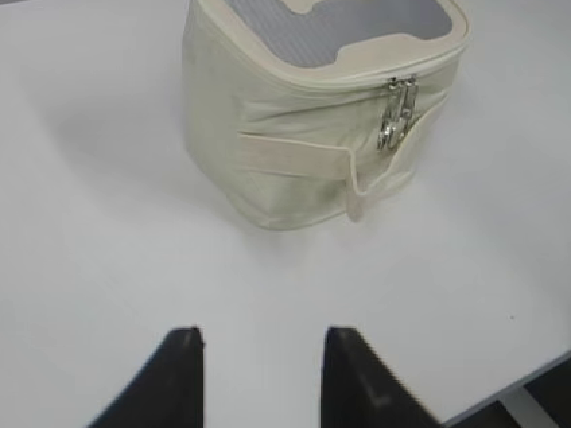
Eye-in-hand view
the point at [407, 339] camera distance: 0.460 metres
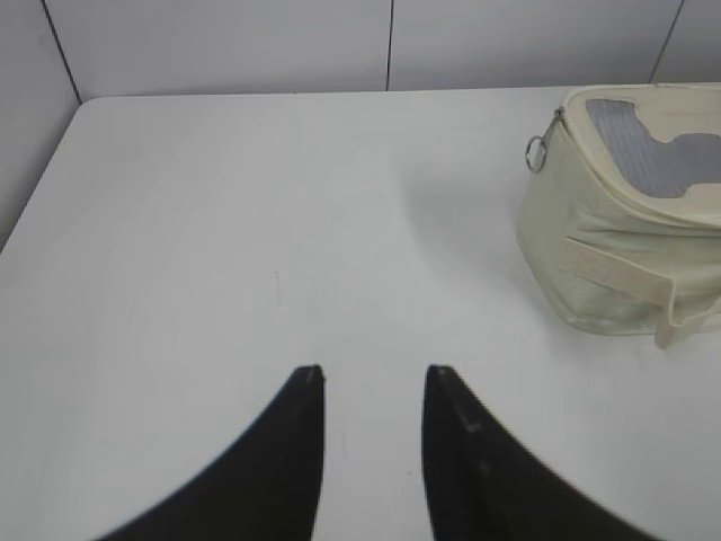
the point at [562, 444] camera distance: 0.402 metres
